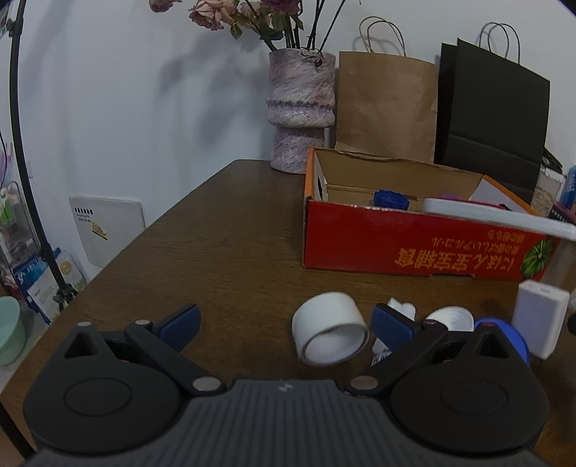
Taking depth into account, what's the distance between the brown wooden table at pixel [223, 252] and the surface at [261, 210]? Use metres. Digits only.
0.107
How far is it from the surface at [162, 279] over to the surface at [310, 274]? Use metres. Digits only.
0.139
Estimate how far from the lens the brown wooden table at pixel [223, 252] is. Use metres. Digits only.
0.274
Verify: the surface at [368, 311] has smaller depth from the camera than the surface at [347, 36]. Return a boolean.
true
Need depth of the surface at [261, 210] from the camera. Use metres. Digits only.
0.362
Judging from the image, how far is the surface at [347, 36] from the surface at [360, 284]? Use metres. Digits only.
0.519
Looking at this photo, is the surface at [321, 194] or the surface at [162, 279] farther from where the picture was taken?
surface at [321, 194]
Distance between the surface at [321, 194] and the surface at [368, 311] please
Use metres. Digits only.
0.175
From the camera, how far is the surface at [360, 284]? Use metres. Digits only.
0.237
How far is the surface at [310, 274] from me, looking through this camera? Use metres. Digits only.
0.248
